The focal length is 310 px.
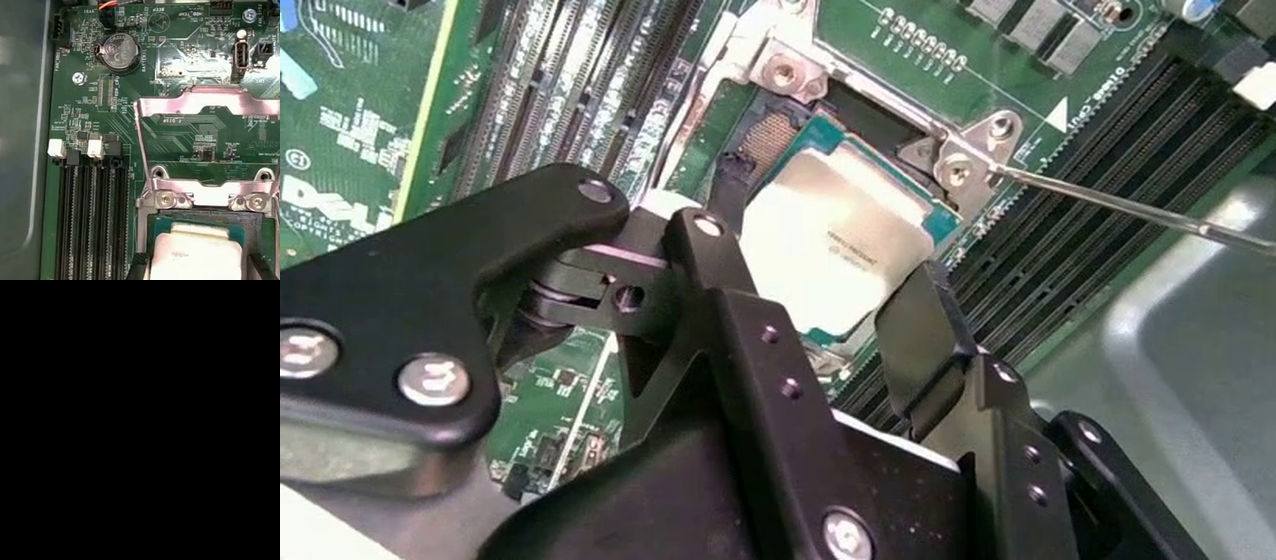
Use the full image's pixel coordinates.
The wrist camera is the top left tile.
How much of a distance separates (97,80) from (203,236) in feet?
0.33

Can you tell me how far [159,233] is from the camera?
155 millimetres

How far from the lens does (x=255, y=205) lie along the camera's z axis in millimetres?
151

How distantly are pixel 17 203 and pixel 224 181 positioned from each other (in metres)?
0.10

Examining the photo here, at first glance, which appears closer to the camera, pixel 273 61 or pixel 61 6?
pixel 273 61

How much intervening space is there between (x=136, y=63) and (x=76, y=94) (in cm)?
3.9

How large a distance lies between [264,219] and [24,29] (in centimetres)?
15.4

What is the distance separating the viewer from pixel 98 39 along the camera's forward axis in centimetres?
18.0

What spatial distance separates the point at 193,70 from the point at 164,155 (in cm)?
4.9

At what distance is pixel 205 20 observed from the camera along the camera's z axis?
169mm

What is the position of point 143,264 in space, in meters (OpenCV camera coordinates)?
(0.002, 0.053, 0.136)

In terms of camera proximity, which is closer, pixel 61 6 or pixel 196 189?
pixel 196 189

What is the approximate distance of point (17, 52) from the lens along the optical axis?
157 millimetres

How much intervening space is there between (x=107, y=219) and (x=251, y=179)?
3.11 inches

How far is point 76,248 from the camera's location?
0.17 metres

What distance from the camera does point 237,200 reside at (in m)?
0.15

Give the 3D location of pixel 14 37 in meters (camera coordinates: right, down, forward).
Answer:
(-0.059, -0.049, 0.154)

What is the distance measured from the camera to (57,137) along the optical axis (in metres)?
0.18

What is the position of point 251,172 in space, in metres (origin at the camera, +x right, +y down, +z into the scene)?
(0.058, 0.017, 0.158)

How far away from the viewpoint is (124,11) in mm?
179
